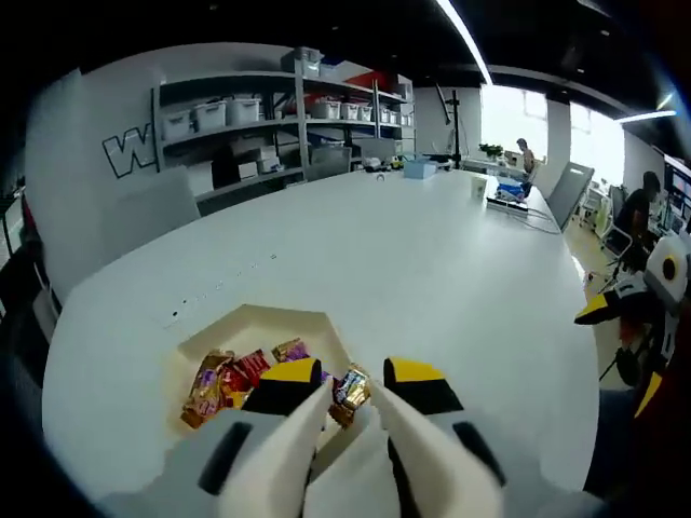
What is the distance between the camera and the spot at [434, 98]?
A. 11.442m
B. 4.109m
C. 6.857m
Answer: B
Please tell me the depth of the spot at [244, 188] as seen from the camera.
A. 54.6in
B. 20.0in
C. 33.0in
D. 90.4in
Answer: D
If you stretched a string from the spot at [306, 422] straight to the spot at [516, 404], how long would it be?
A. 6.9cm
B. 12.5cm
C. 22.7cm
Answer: C
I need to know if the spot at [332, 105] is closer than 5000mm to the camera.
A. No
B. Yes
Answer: B
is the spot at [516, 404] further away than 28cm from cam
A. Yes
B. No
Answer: B
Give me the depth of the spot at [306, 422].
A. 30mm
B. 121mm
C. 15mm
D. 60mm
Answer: D
